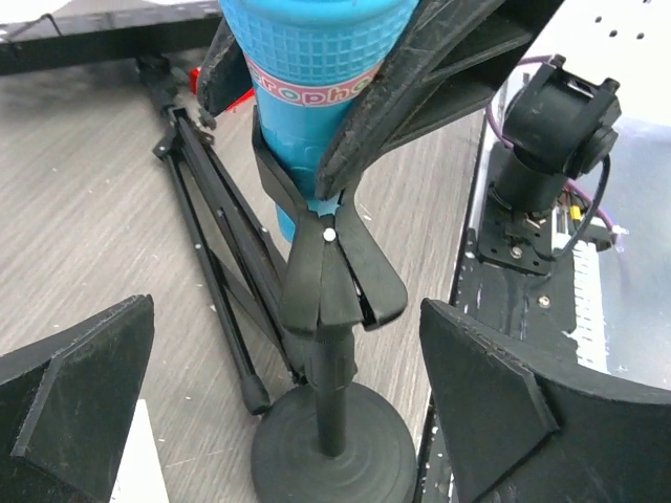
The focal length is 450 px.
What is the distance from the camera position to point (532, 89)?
0.413 m

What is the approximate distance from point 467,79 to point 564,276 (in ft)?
1.172

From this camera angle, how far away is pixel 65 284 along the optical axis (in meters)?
0.377

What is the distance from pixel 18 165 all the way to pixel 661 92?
2.769 feet

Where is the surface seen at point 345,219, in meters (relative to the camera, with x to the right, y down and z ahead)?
(0.003, -0.010, 0.142)

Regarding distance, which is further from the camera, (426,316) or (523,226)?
(523,226)

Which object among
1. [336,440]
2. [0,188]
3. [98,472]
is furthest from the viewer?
[0,188]

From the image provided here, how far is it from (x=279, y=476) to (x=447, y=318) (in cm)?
21.8

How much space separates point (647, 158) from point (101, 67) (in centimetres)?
73.2

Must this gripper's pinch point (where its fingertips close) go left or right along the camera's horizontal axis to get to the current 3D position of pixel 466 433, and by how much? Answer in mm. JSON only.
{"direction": "right", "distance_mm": 48}

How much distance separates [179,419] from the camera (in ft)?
1.044

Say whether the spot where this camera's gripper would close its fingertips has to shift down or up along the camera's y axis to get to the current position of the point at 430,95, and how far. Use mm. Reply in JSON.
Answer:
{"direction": "up", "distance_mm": 68}

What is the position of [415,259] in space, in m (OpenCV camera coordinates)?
(0.077, 0.008, 0.449)

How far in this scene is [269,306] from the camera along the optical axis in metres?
0.351

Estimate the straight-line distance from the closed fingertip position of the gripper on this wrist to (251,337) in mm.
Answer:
234

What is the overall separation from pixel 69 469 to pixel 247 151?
469 millimetres

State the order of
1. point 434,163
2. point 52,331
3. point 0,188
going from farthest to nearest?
point 434,163
point 0,188
point 52,331

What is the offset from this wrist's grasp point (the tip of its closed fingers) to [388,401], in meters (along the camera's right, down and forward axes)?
(0.055, 0.092, 0.187)

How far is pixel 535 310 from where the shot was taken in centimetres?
42.1

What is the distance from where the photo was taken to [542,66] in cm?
41.1

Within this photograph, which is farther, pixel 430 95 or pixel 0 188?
pixel 0 188

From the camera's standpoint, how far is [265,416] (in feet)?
1.040

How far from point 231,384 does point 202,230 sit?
0.543 ft

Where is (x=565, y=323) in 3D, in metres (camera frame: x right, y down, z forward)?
(0.202, 0.063, 0.417)

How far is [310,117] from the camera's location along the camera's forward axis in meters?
0.113

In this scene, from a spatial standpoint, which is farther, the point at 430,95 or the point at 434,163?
the point at 434,163

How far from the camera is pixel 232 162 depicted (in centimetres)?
50.8
